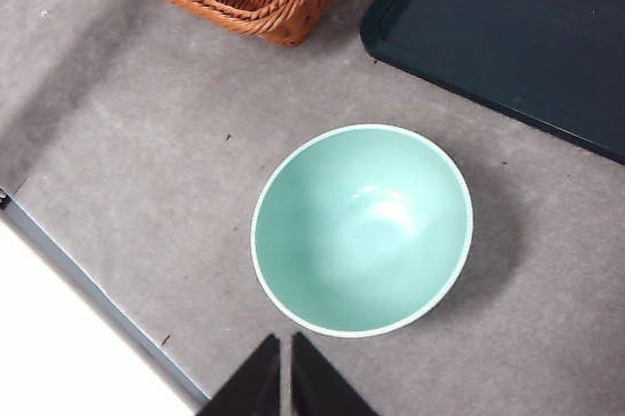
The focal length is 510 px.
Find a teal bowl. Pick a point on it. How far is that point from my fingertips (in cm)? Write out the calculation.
Where the fingertips would meet: pixel (287, 350), depth ≈ 12.3 cm
Teal bowl: pixel (362, 221), depth ≈ 32.8 cm
Forward = object depth − fingertip depth = 32.8 − 12.3 = 20.5 cm
Right of the fingertips ≈ 5.0 cm
Down from the fingertips ≈ -3.4 cm
Straight-line distance = √(forward² + right² + down²) = √(20.5² + 5.0² + (-3.4)²) = 21.4 cm
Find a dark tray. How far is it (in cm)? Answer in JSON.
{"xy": [527, 36], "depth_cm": 32.4}
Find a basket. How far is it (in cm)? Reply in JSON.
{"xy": [282, 6], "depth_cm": 33.5}
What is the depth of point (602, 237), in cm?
27.5
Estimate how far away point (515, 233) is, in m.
0.293
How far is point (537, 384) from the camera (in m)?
0.265
